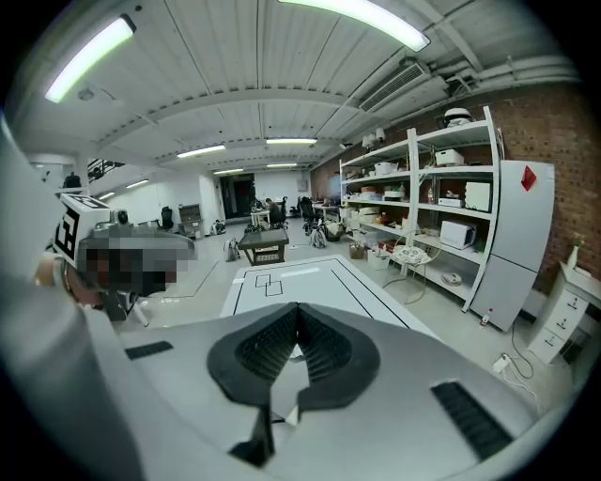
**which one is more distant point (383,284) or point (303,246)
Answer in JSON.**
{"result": "point (303,246)"}

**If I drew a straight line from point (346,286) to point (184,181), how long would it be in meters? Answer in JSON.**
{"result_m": 6.18}

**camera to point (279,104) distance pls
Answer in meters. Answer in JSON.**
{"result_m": 2.01}

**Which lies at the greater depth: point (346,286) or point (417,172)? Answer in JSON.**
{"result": "point (417,172)"}

